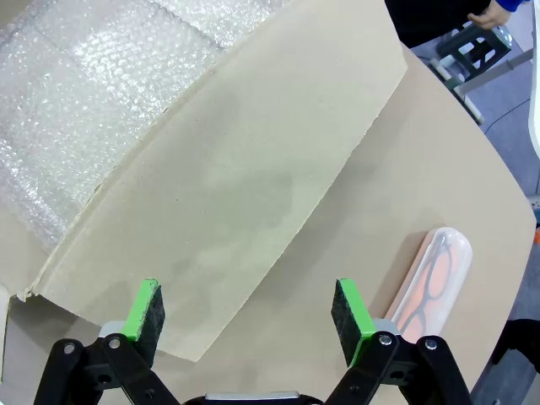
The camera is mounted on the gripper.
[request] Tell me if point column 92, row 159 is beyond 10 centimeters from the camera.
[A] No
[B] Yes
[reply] B
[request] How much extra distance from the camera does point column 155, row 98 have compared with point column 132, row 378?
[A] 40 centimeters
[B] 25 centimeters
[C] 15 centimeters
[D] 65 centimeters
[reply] C
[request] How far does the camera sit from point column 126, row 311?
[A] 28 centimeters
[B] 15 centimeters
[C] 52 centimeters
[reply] B
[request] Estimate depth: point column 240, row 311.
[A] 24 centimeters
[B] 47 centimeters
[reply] A
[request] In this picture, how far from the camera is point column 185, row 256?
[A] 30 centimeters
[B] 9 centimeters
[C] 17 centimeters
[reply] C
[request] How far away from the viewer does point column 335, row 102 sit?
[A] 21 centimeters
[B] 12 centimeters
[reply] A
